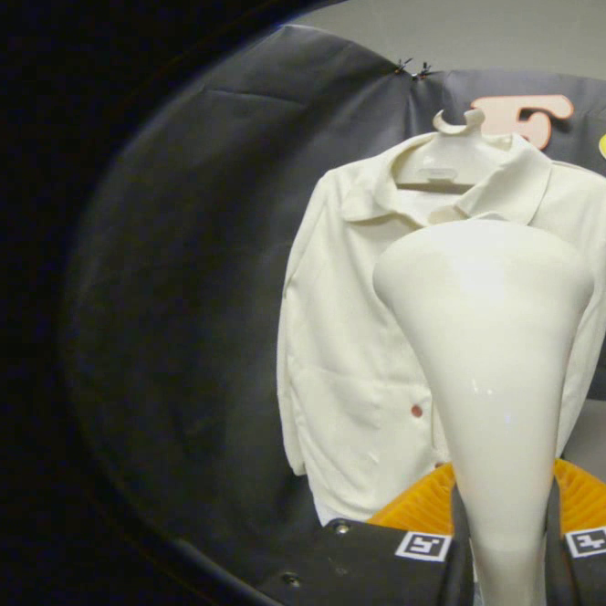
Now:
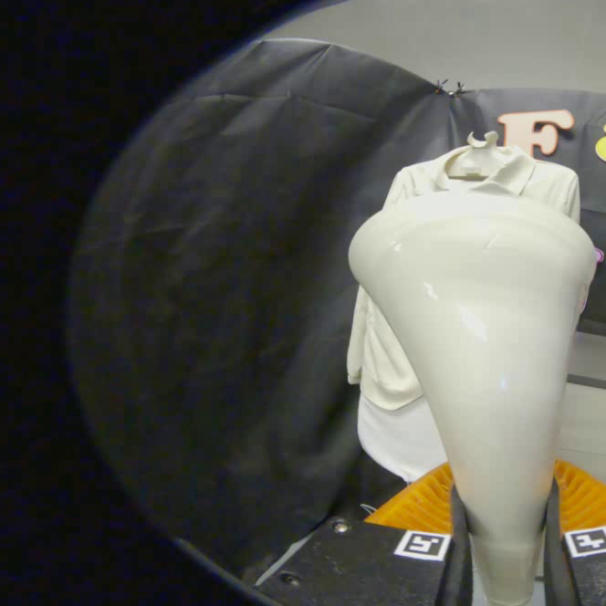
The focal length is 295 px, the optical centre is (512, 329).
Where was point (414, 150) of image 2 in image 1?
[357, 143]
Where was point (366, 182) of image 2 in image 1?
[292, 193]
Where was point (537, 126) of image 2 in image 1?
[523, 114]
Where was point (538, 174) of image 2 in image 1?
[558, 185]
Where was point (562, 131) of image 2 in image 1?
[557, 122]
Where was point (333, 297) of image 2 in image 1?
[262, 356]
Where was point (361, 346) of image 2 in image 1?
[304, 443]
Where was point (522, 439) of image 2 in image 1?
moved
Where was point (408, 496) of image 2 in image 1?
on the gripper
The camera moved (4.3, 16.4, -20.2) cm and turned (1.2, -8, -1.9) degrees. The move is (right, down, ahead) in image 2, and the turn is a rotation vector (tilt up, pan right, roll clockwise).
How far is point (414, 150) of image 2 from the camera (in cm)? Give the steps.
In image 1: (357, 143)
Lens distortion: too large to triangulate
Depth ~ 76.9 cm
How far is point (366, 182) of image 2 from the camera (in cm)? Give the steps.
In image 1: (292, 193)
Lens distortion: too large to triangulate
Depth ~ 68.1 cm
